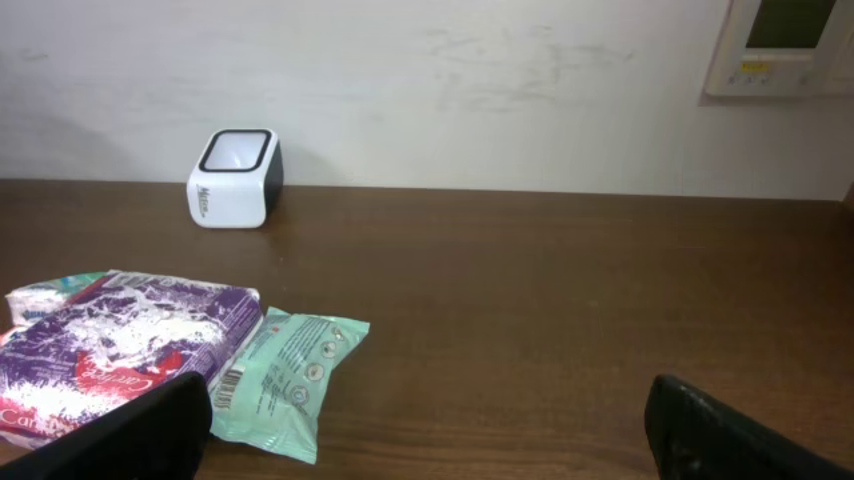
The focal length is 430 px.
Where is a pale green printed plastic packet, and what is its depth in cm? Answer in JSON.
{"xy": [271, 388], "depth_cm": 26.0}
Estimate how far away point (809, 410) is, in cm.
30.1
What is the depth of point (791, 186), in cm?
59.5
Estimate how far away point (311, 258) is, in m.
0.468
